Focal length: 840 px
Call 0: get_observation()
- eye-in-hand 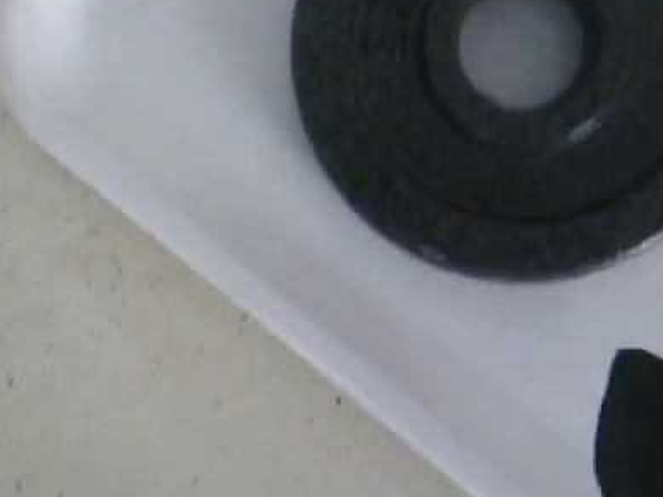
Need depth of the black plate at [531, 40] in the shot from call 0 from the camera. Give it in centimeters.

17.7 centimeters

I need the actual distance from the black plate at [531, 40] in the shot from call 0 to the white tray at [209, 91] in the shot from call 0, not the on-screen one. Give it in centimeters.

6.9 centimeters

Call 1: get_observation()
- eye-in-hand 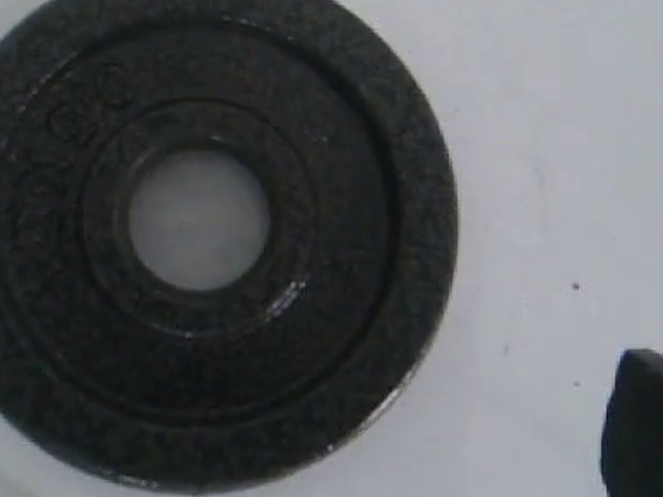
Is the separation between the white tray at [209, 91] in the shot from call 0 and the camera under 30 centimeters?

yes

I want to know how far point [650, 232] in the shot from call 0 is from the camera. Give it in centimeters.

17.1 centimeters

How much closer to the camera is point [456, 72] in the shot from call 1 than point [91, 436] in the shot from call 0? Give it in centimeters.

2.6 centimeters

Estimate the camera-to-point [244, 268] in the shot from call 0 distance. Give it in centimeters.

18.6 centimeters

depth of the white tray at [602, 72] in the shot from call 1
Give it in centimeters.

17.2 centimeters

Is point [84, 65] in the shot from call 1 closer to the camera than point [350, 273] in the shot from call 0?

yes

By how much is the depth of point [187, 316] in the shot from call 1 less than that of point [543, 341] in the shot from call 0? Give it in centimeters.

4.6 centimeters

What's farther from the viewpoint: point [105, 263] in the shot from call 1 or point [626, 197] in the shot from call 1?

point [626, 197] in the shot from call 1

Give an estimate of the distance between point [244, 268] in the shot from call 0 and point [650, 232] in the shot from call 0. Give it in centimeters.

8.2 centimeters

